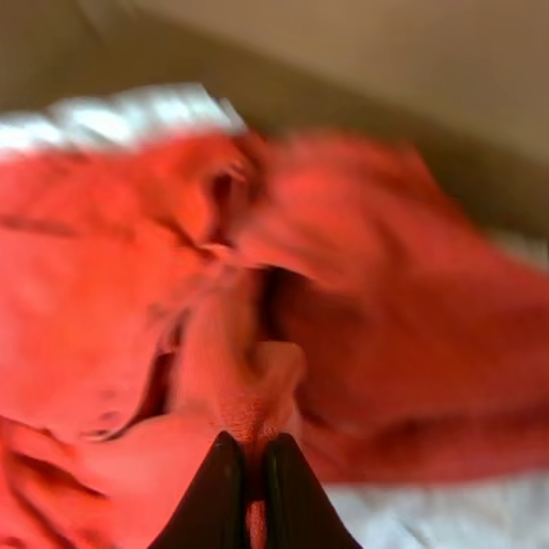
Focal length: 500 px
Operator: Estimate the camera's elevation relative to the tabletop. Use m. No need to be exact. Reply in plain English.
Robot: The camera is 0.20 m above the tabletop.
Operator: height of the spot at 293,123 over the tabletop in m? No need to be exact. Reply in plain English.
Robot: The spot at 293,123 is 0.00 m above the tabletop.
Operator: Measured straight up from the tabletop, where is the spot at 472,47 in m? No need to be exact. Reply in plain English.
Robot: The spot at 472,47 is 0.03 m above the tabletop.
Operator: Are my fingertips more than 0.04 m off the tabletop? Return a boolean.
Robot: true
